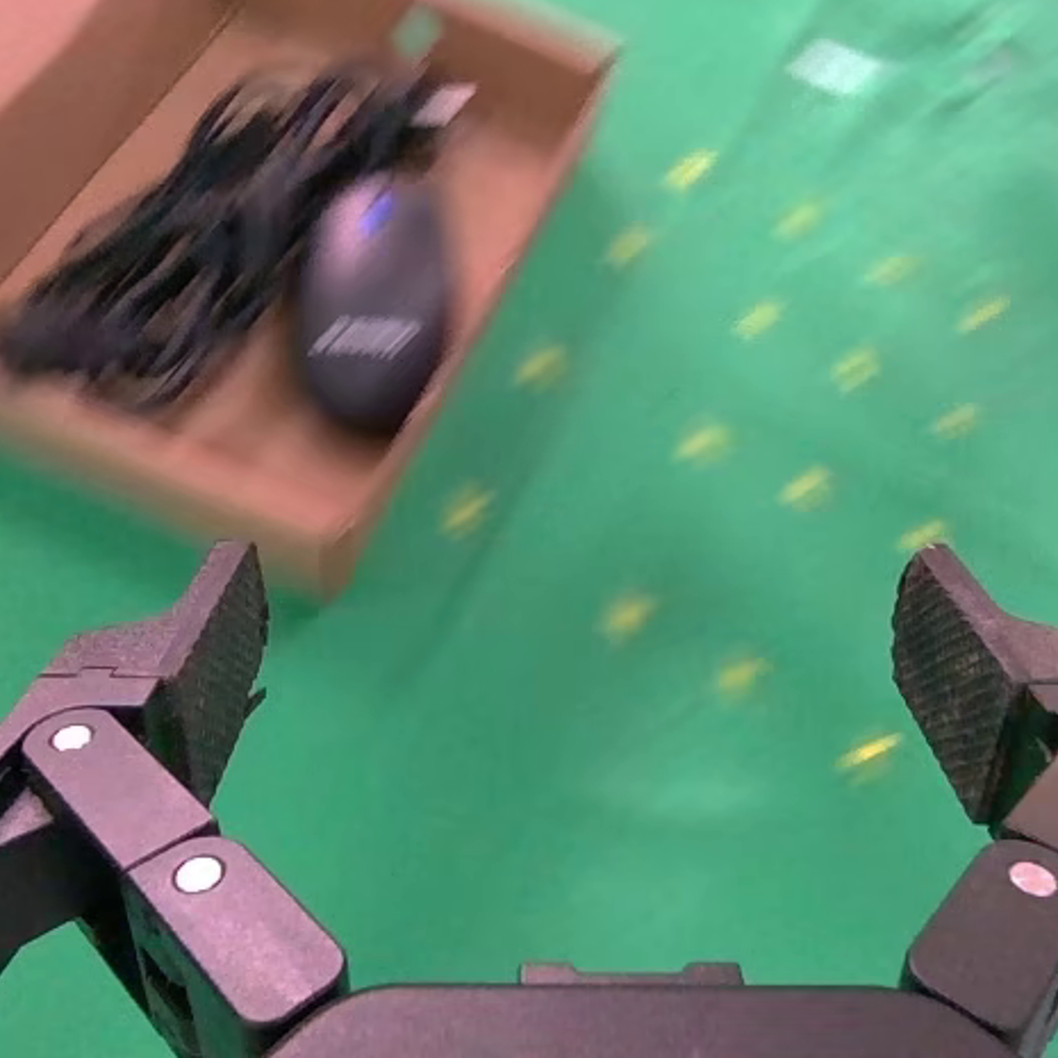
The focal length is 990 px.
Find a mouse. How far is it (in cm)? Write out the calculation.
Location: (369, 303)
Edges: (364, 425), (384, 174)
Apparent size = sqrt((384 - 364)^2 + (425 - 174)^2) = 252 px
Physical size ≈ 8.9 cm
Depth = focal length * physical size / apparent size = 990 * 8.9 / 252 = 35.0 cm
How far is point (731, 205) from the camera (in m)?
0.418
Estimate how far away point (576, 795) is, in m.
0.305
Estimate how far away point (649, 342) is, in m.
0.383
